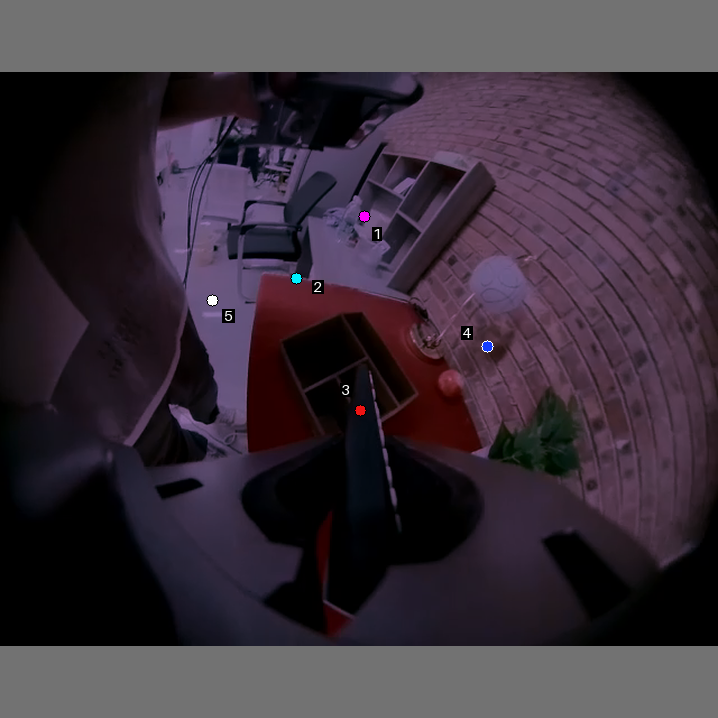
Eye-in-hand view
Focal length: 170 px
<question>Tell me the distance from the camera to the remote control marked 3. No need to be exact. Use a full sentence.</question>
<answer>The range from the camera to the remote control marked 3 is 11 cm.</answer>
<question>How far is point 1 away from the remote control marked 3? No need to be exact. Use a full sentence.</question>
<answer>The remote control marked 3 lies at a distance from point 1 of about 147 cm.</answer>
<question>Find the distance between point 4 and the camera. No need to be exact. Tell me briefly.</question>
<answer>By my estimate, point 4 is 49 cm from the camera.</answer>
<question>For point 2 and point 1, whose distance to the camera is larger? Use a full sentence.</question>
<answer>Looking at point 2 and point 1, the one further back is point 1.</answer>
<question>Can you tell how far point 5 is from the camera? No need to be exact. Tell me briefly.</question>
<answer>Along the camera's viewing axis, point 5 is 111 cm out.</answer>
